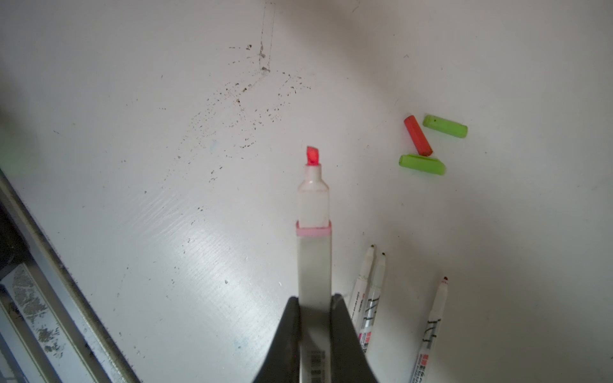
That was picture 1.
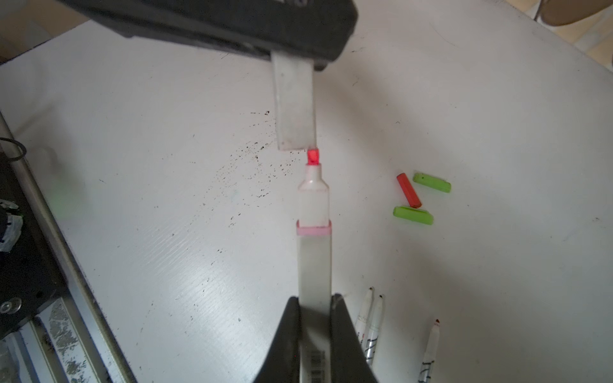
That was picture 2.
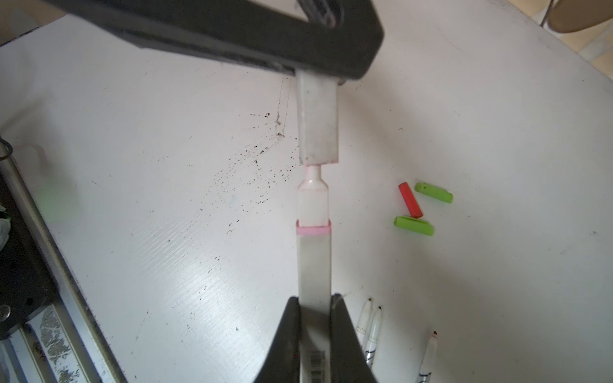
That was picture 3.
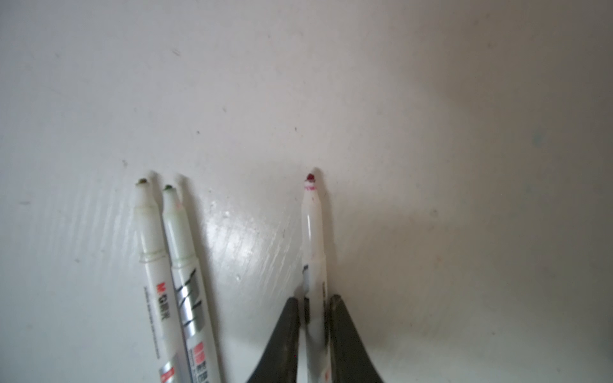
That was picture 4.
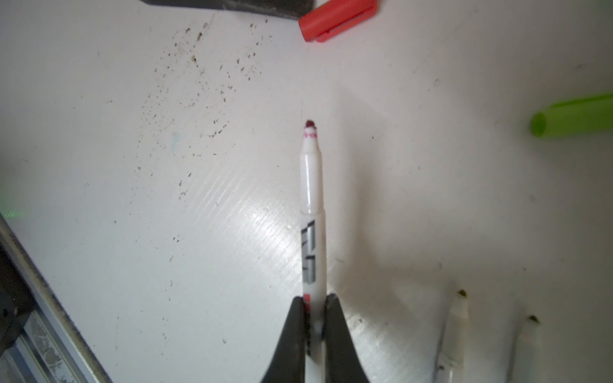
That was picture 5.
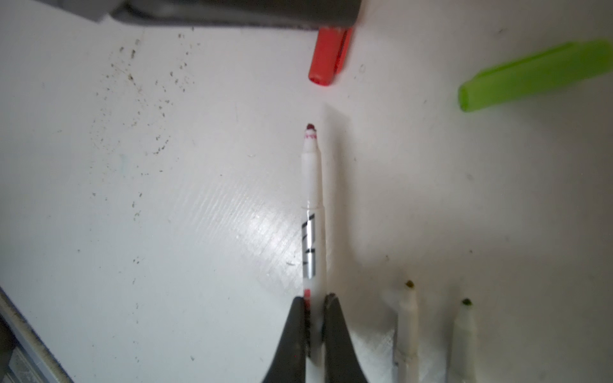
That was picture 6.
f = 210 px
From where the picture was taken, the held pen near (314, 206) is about nine centimetres away.
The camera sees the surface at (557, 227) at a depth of eight centimetres.
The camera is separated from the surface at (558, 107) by eight centimetres.
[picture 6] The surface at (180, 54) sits twelve centimetres from the camera.
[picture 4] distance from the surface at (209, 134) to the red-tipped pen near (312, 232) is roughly five centimetres
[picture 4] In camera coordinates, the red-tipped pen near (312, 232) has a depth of nine centimetres.
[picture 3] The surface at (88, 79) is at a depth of twenty-eight centimetres.
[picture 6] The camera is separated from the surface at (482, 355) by nine centimetres.
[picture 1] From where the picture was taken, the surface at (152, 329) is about nineteen centimetres away.
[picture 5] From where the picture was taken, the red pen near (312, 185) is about eight centimetres away.
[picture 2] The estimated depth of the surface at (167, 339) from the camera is twenty-one centimetres.
